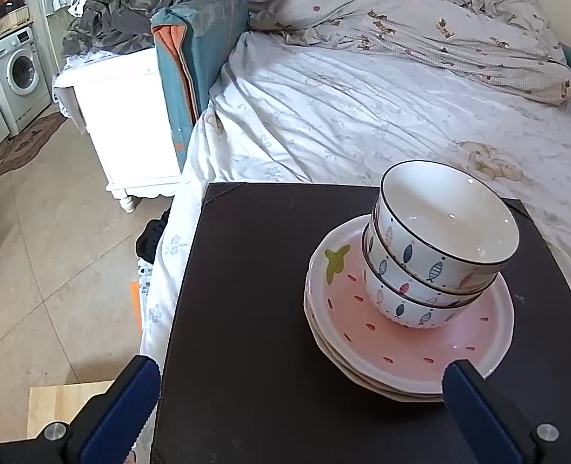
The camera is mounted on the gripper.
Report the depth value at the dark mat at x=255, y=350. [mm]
roughly 282 millimeters
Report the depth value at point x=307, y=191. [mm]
roughly 447 millimeters
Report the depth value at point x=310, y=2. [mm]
roughly 1069 millimeters
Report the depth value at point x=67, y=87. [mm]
roughly 736 millimeters
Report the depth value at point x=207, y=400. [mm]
roughly 247 millimeters
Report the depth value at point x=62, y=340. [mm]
roughly 771 millimeters
